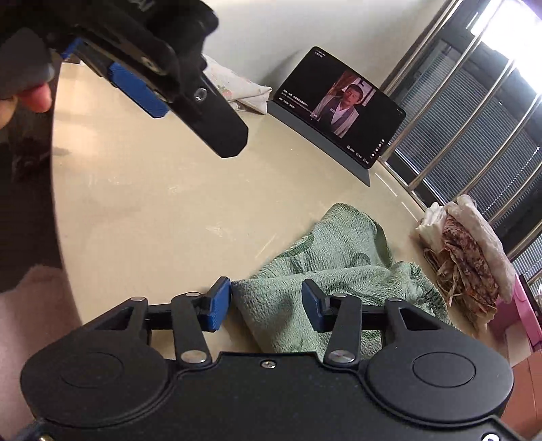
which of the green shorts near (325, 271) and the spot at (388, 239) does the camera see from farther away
the spot at (388, 239)
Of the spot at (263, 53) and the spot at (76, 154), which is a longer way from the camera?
the spot at (263, 53)
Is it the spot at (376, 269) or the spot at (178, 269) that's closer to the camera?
the spot at (178, 269)
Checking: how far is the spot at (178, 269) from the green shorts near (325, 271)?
0.109 metres
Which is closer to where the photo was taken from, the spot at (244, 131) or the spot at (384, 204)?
the spot at (244, 131)
